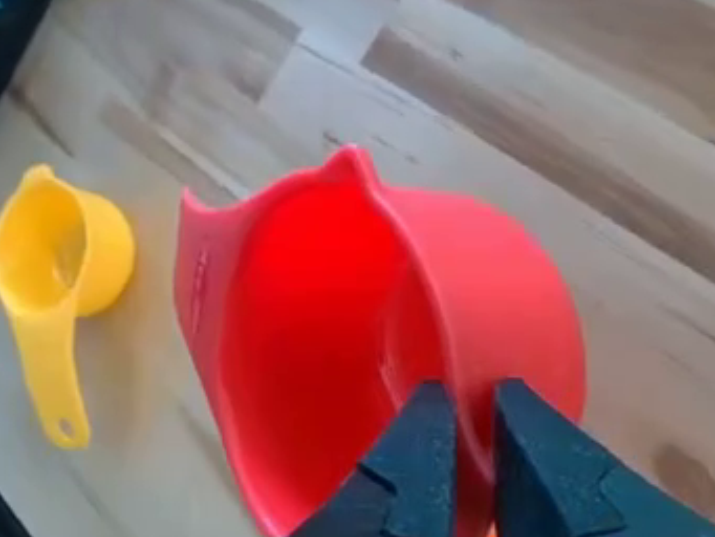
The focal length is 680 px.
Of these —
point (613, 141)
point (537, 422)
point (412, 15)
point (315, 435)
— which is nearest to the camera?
point (537, 422)

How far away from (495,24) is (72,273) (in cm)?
25.6

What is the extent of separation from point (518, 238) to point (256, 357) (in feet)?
0.21

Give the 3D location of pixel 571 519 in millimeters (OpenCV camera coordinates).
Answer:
(20, 23, 61)

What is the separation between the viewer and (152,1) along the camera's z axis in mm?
399

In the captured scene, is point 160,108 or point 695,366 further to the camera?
point 160,108

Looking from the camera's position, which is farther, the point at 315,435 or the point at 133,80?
the point at 133,80

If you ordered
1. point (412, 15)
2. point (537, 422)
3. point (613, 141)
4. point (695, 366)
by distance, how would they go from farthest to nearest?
point (412, 15) → point (613, 141) → point (695, 366) → point (537, 422)

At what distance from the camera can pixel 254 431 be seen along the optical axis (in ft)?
0.50

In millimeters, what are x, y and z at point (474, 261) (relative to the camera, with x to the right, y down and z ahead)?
(21, -1, 122)

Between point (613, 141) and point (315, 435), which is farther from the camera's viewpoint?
point (613, 141)

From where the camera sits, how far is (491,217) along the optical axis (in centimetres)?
14.0

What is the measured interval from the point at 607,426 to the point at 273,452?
157 mm

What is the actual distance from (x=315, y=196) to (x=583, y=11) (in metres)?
0.20

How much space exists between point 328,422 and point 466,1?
0.731 feet

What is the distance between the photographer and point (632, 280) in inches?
10.14

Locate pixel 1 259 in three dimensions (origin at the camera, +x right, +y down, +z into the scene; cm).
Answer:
(-18.7, -0.5, 37.0)

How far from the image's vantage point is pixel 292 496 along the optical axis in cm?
14.3

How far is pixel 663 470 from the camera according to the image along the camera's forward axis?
244 mm

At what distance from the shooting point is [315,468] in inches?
5.89

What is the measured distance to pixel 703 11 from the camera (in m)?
0.26

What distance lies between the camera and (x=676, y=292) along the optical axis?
250mm

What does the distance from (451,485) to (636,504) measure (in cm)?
1.8
